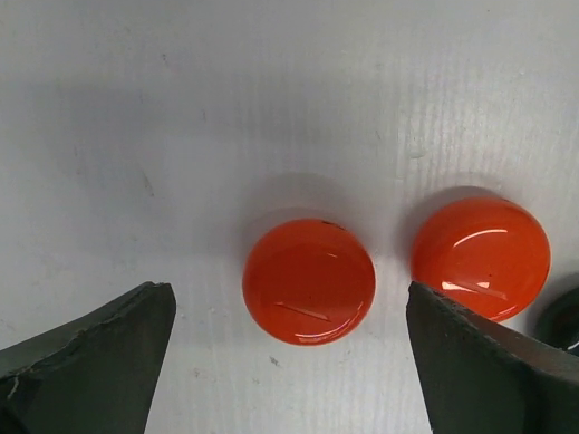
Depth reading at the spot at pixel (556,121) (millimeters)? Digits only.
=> 155
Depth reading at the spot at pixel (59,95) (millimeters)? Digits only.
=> 152
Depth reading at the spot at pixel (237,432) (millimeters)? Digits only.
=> 201
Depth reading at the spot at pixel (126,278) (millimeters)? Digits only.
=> 175
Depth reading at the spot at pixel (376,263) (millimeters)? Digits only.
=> 173
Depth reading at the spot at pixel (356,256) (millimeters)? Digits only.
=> 154
